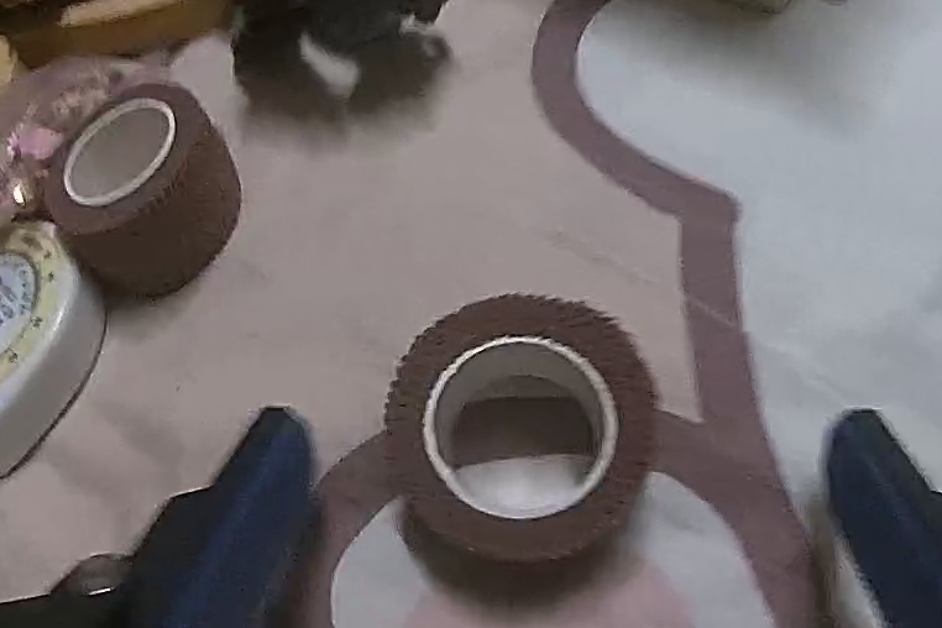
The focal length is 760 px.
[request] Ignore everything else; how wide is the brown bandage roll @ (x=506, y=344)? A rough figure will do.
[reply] The brown bandage roll @ (x=506, y=344) measures 4 cm across.
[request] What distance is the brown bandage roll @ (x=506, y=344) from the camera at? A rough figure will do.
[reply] The camera sees the brown bandage roll @ (x=506, y=344) at a depth of 12 cm.
